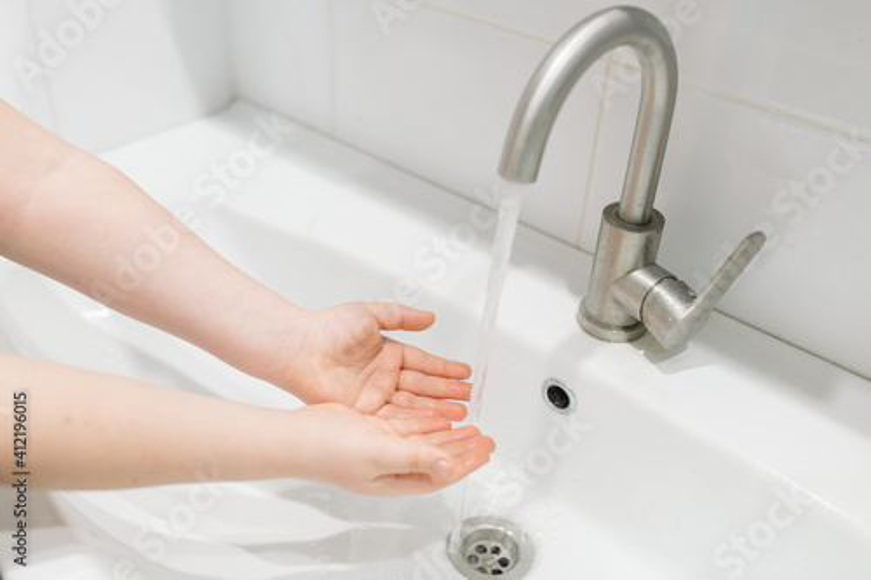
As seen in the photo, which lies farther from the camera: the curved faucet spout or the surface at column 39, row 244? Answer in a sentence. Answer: Between the curved faucet spout and the surface at column 39, row 244, the object deeper in the scene is the surface at column 39, row 244.
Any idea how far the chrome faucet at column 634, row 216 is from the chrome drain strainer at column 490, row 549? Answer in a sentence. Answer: The 3D distance between the chrome faucet at column 634, row 216 and the chrome drain strainer at column 490, row 549 comes to 27.6 cm.
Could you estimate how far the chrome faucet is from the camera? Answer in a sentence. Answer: Along the camera's viewing axis, the chrome faucet is 95.6 cm out.
